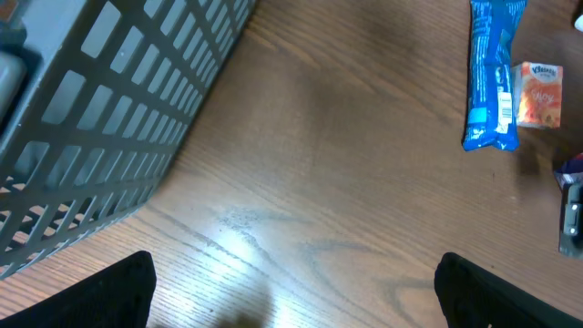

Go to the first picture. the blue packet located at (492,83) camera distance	34.9 centimetres.
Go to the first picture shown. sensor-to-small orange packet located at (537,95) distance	35.1 centimetres.
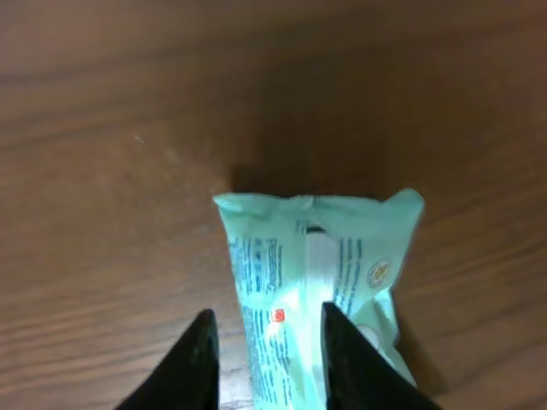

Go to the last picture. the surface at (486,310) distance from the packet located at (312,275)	9.0 centimetres.
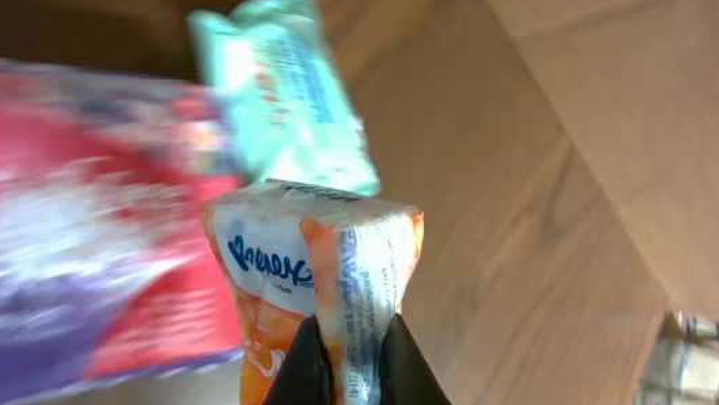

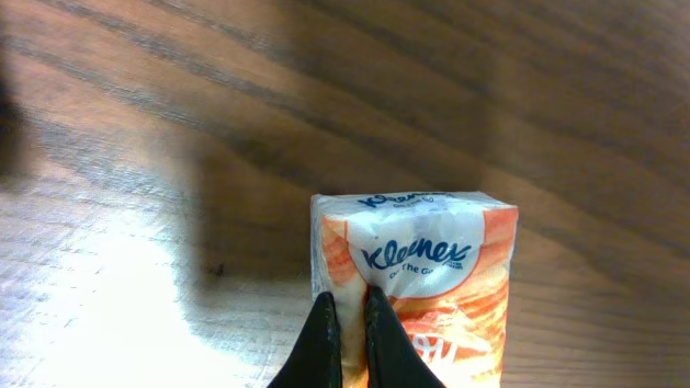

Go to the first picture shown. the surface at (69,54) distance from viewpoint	12.2 centimetres.
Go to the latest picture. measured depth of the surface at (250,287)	10.3 centimetres.
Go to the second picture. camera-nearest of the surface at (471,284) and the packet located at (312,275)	The packet located at (312,275).
